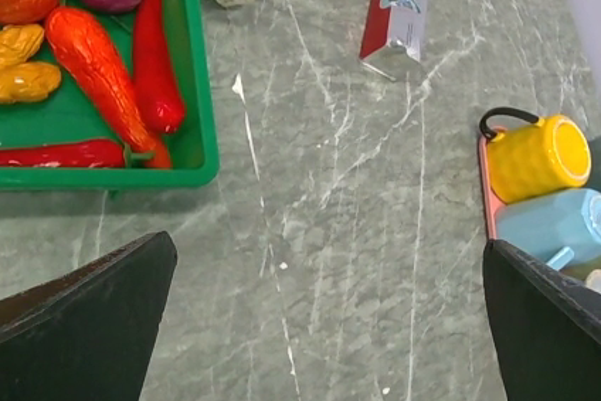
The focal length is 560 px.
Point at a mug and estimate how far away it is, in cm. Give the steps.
Position in the image: (539, 157)
Endpoints: (488, 158), (585, 139)
Apparent size = √((585 − 488)² + (158 − 139)²) = 99 px
True size ≈ 10.6 cm
Depth = focal length × true size ÷ apparent size = 560 × 10.6 ÷ 99 = 60.0 cm
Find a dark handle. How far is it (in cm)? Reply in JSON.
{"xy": [529, 118], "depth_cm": 61.6}
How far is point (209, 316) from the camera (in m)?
0.417
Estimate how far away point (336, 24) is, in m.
0.581
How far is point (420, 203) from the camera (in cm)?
57.2
